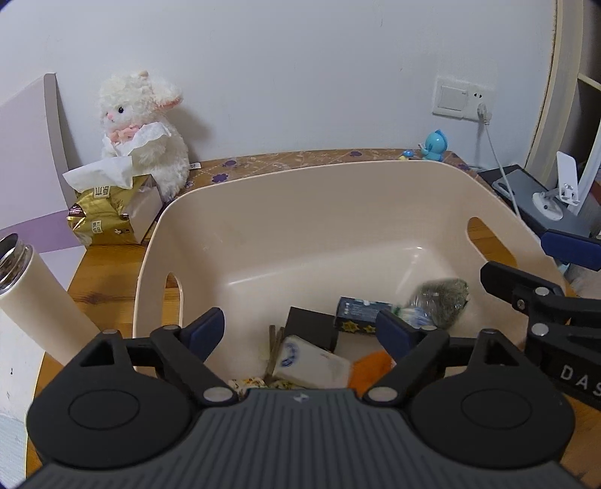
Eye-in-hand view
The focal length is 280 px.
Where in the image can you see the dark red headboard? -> I can't spot any dark red headboard.
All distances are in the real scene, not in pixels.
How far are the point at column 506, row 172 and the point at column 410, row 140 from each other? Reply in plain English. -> The distance from the point at column 506, row 172 to the point at column 410, row 140 is 0.298 m.
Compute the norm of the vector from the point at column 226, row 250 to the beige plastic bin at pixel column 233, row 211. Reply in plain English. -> The distance from the point at column 226, row 250 to the beige plastic bin at pixel column 233, row 211 is 0.046 m.
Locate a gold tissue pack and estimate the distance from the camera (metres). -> column 112, row 211, 0.333 m
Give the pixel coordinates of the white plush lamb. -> column 144, row 128
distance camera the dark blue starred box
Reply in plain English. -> The depth of the dark blue starred box is 0.242 m.
